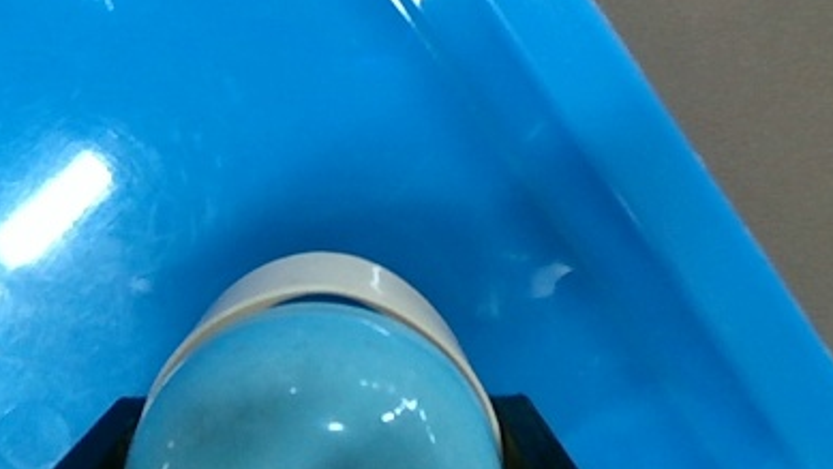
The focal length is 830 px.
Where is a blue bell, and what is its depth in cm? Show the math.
Location: (309, 457)
Edges: (131, 442), (502, 442)
Apparent size = 502 - 131 = 371 px
Actual size: about 5.4 cm
Distance = focal length * actual size / apparent size = 830 * 5.4 / 371 = 12.1 cm
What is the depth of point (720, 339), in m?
0.136
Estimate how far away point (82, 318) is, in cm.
16.6
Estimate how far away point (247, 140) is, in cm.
16.1
